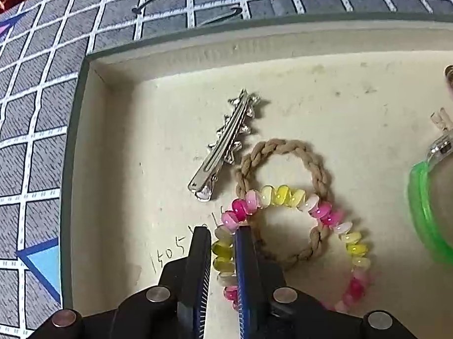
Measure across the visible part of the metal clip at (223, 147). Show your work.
True size: about 6.1 cm
Opposite edges: (198, 199), (250, 94)
Size in the image = sqrt((250 - 198)^2 + (199 - 94)^2) = 117 px
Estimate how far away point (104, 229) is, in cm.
14.2
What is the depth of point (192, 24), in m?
0.199
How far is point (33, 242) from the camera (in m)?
0.151
